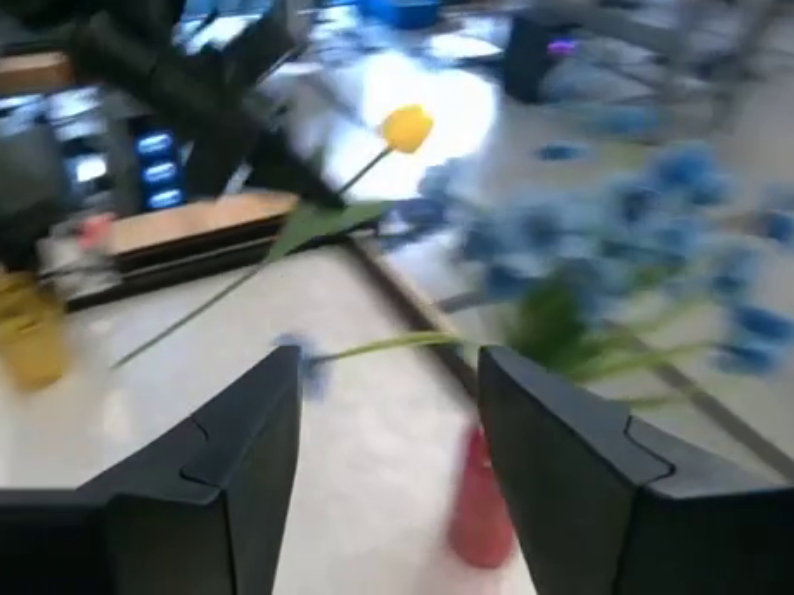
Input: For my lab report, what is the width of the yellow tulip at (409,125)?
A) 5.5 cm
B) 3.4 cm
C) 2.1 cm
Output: B
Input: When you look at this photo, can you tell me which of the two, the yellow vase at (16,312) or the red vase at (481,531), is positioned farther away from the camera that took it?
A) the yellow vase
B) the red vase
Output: A
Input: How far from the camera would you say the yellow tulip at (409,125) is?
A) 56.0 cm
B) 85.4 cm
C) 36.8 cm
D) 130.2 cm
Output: C
